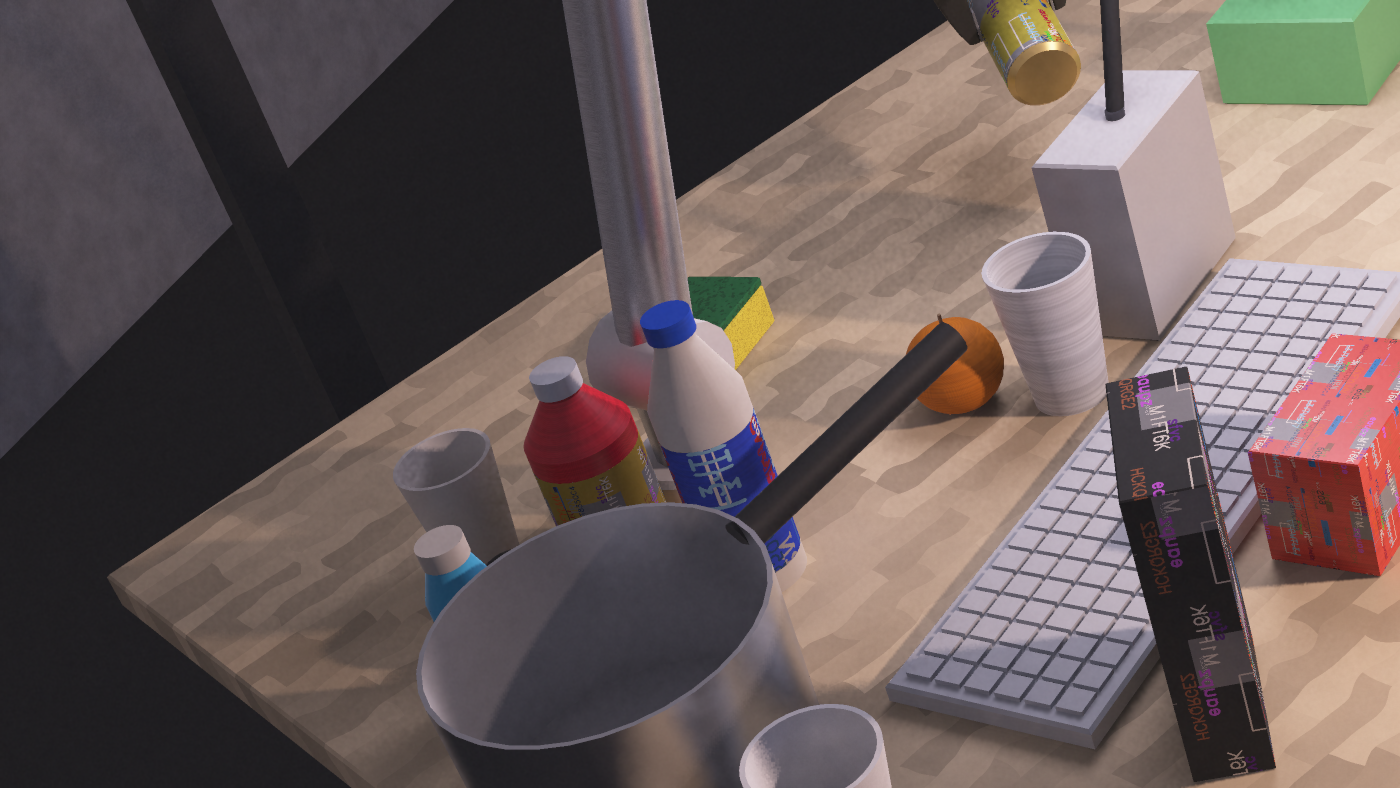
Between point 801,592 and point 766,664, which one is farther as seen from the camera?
point 801,592

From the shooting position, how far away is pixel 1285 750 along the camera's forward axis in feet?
3.809

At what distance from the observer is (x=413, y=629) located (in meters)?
1.490

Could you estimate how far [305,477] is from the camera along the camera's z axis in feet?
5.567

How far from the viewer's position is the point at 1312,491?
123.7cm

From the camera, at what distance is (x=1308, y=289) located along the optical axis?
4.806 ft

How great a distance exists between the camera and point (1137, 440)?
1.107 m

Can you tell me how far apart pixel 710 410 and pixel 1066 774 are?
0.295 meters

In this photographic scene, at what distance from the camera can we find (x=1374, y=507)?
4.034 ft

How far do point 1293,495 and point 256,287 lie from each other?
3251 mm

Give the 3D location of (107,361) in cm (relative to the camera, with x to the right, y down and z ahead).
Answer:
(-107.5, -5.9, 421.6)

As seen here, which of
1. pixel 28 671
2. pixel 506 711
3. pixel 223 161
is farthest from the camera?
pixel 28 671

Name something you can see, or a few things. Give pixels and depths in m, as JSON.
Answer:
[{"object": "cup", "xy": [1051, 318], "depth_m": 1.414}, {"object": "pot", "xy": [642, 630], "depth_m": 1.359}]

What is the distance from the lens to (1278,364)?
1408 mm

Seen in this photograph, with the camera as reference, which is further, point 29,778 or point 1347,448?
point 29,778

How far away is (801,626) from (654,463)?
18.4 centimetres

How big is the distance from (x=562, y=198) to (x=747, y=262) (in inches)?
96.93

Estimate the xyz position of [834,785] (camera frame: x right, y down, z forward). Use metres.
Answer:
(0.069, 0.199, 1.184)
